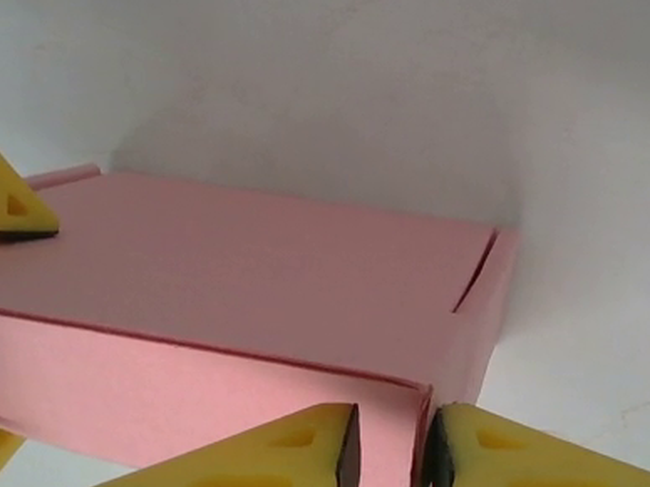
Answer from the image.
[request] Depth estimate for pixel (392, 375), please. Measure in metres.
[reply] 0.099 metres
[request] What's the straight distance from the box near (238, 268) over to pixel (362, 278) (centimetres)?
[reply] 2.8 centimetres
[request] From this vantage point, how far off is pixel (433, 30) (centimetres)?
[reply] 21.1 centimetres
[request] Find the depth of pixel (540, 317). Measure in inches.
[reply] 8.2 inches
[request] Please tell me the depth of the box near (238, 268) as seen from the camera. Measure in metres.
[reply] 0.150 metres
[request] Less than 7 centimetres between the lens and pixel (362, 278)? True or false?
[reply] False
